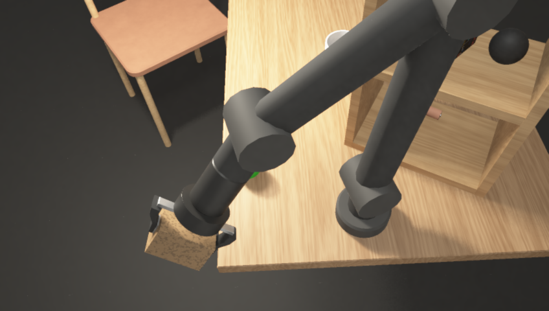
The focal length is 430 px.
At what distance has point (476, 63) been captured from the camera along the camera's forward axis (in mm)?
701

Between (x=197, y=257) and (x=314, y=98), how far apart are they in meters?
0.32

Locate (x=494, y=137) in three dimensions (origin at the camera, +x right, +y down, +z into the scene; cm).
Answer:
(44.0, -3.6, 85.7)

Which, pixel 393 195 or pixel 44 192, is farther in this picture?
pixel 44 192

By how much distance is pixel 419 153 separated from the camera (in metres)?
0.86

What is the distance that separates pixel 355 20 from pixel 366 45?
728 mm

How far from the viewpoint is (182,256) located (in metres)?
0.65

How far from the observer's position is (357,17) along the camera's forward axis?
1.13 m

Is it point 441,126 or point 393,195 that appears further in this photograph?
point 441,126

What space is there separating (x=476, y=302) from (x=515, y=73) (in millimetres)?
1046

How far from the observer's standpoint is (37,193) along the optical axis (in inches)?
70.63

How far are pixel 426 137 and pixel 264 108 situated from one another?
1.585 feet

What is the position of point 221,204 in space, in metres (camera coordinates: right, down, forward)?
(-0.073, 0.068, 0.595)

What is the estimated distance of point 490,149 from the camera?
84.2 cm

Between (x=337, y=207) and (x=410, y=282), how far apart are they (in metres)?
0.89

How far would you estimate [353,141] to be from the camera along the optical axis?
88.3 cm

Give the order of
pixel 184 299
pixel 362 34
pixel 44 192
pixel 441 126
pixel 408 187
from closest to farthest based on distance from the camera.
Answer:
1. pixel 362 34
2. pixel 408 187
3. pixel 441 126
4. pixel 184 299
5. pixel 44 192

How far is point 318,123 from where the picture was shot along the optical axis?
936 mm

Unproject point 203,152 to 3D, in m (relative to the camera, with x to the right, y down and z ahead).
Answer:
(-0.310, -0.013, 1.873)

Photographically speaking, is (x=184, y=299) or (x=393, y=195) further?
(x=184, y=299)

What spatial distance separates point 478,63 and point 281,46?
0.51m

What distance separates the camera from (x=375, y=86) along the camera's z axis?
0.88 meters

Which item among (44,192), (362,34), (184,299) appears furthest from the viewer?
(44,192)
